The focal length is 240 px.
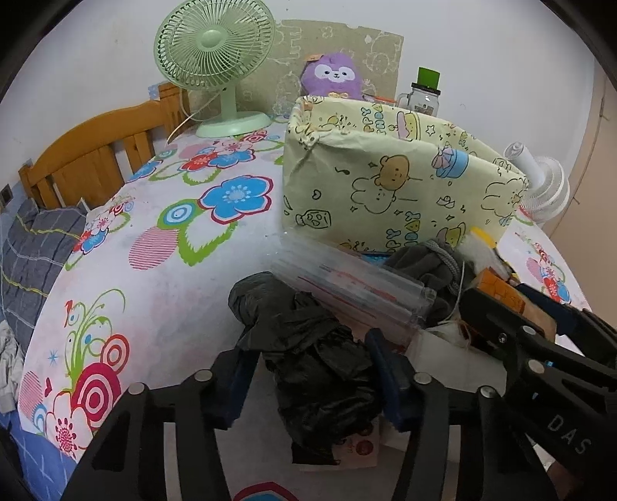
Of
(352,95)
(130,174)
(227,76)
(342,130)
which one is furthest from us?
(130,174)

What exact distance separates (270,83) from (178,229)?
504 millimetres

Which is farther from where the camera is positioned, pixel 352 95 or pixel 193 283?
pixel 352 95

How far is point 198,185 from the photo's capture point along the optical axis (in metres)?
0.257

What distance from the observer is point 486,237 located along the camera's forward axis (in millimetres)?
132

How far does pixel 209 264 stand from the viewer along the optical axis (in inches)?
6.89

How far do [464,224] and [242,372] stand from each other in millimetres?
182

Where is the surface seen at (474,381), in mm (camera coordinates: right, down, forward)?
(88, 60, 95)

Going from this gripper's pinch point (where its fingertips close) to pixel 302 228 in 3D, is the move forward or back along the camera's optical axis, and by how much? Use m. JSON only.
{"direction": "forward", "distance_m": 0.029}

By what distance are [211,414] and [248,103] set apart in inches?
25.96

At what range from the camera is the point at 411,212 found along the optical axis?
14.9cm

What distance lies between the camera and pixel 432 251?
0.478 feet

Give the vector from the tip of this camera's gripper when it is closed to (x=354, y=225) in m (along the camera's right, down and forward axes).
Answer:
(0.030, -0.065, 0.027)

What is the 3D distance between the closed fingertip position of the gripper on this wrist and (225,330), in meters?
0.055

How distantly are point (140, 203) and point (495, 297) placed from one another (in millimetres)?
359

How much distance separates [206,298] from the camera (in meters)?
0.154

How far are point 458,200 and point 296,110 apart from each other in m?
0.136

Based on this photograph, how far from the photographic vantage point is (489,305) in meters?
0.095

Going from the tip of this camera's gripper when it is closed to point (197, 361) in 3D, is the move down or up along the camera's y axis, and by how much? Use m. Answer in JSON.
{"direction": "down", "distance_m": 0.021}

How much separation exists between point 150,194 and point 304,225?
23.8 centimetres

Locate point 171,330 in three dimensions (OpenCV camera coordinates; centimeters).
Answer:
(-9.3, 4.1, 13.5)

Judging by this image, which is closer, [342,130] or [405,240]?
[342,130]

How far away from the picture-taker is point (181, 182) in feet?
0.877

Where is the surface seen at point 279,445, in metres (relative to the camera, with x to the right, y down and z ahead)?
(-0.016, 0.090, 0.096)

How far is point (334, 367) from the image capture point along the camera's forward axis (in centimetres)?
9.0

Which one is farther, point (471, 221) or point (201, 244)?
point (201, 244)

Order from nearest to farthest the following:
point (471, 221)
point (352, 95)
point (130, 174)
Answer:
point (471, 221)
point (352, 95)
point (130, 174)
